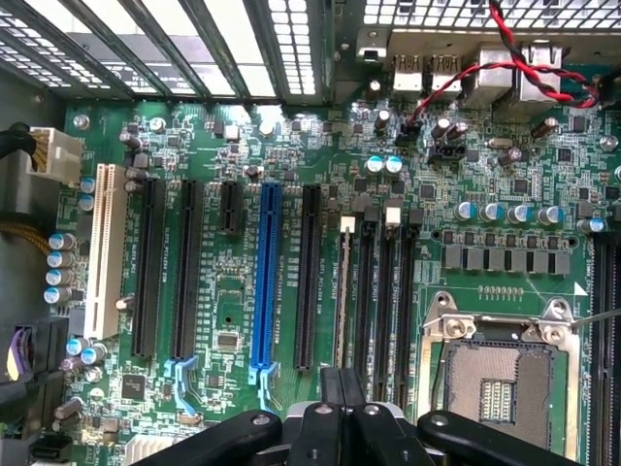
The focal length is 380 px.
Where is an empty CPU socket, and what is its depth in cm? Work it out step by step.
Location: (500, 384)
Opposite edges: (444, 388), (551, 396)
Apparent size = sqrt((551 - 444)**2 + (396 - 388)**2) = 107 px
Actual size ~ 5.1 cm
Distance from the camera = focal length * actual size / apparent size = 380 * 5.1 / 107 = 18.1 cm
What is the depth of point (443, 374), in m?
0.187
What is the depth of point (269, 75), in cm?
16.6
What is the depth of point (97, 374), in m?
0.196
